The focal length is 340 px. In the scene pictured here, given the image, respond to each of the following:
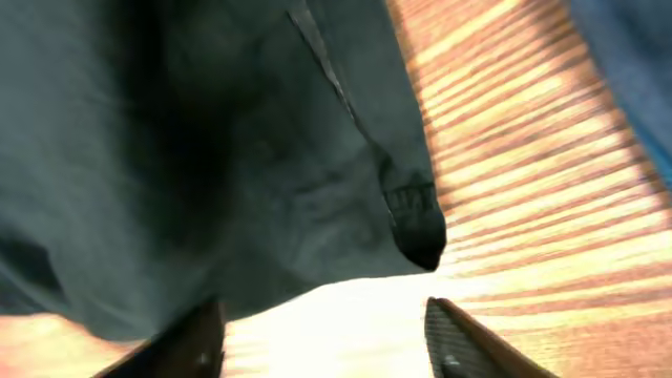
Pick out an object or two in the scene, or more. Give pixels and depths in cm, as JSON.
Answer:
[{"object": "shorts", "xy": [414, 236], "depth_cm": 16.7}]

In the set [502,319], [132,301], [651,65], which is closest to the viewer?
[651,65]

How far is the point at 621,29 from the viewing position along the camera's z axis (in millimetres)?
97

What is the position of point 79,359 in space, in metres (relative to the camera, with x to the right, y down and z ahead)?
(-0.316, 0.214, 0.420)

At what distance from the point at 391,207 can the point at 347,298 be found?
74mm

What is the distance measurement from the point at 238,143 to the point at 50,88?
10.7cm

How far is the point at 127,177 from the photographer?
19.3 centimetres

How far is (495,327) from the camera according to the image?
17.9 cm

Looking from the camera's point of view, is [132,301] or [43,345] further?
[43,345]

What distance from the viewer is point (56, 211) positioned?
246mm

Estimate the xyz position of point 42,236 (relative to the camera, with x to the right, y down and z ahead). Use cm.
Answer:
(-23.8, 4.0, 27.6)

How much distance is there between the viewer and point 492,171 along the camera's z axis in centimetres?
14.0

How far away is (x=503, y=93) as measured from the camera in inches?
4.94

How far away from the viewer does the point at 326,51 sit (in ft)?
0.456

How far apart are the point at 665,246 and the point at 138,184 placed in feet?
0.824

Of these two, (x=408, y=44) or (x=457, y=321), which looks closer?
(x=457, y=321)

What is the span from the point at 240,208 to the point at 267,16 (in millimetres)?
102

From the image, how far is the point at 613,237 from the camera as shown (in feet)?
0.448
